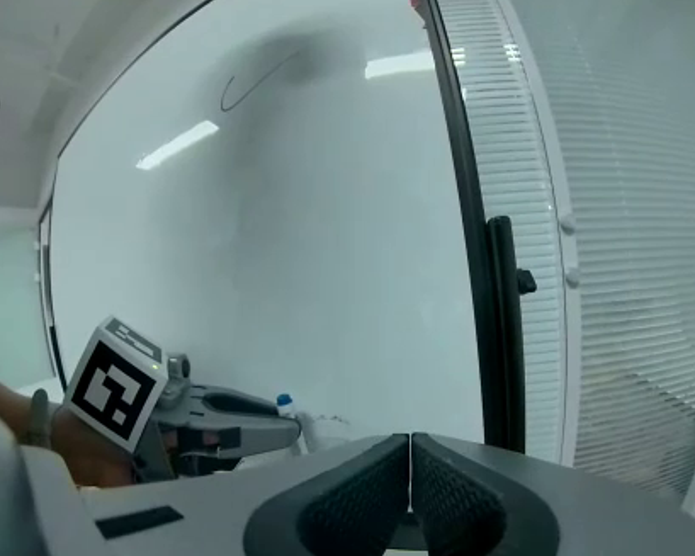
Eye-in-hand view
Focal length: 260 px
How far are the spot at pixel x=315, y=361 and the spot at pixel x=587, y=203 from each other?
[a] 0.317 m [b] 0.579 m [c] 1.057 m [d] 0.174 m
b
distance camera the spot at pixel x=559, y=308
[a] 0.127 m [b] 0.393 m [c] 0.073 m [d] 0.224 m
b
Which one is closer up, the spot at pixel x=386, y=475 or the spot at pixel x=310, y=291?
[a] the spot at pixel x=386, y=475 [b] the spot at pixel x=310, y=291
a
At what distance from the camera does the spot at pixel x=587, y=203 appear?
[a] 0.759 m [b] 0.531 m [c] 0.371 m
c
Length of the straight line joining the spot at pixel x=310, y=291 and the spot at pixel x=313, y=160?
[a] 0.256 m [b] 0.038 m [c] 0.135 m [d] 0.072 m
c
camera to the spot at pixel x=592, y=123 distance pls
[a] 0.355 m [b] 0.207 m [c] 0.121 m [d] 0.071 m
a
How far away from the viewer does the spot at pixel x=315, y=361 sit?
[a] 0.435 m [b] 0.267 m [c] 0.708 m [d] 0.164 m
b
